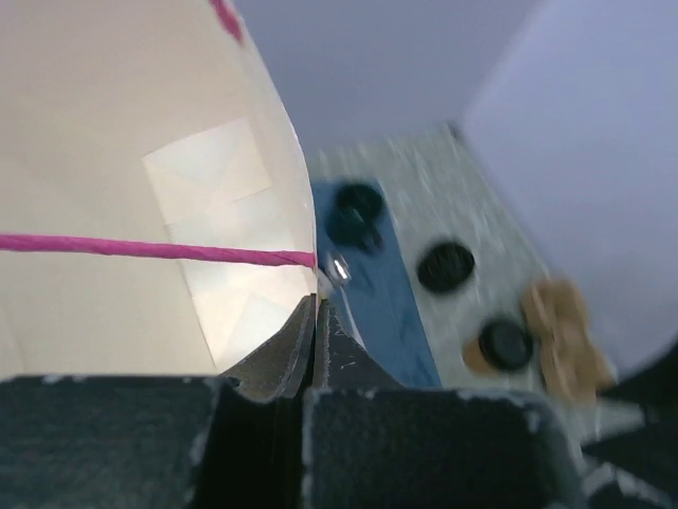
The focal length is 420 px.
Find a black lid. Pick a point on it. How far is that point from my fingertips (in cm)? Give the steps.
Where the fingertips would meet: at (321, 306), depth: about 14.9 cm
Black lid: at (506, 347), depth: about 63.0 cm
Ahead = object depth - fingertip depth = 63.0 - 14.9 = 48.1 cm
Right of the fingertips: about 26.4 cm
Down from the fingertips: about 12.0 cm
Distance = sqrt(ahead^2 + right^2 + down^2) = sqrt(48.1^2 + 26.4^2 + 12.0^2) = 56.2 cm
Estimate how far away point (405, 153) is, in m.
0.911
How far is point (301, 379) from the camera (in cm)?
8.0
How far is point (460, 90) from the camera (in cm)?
79.9
